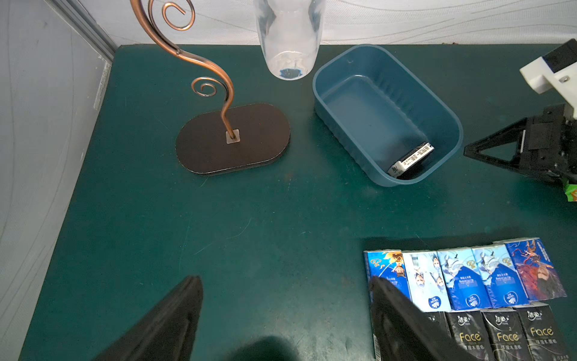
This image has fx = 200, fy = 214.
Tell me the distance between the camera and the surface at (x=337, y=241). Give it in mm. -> around 333 mm
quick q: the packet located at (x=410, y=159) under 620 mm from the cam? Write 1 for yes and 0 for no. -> 1
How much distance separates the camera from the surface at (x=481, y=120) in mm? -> around 382 mm
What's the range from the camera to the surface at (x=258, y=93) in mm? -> around 424 mm
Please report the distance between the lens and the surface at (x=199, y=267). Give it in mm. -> around 332 mm
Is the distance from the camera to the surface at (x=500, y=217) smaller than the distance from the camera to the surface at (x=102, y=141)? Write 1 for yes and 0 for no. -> 1
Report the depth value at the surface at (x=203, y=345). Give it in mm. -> around 301 mm
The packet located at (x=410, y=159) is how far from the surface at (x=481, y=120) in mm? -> around 190 mm
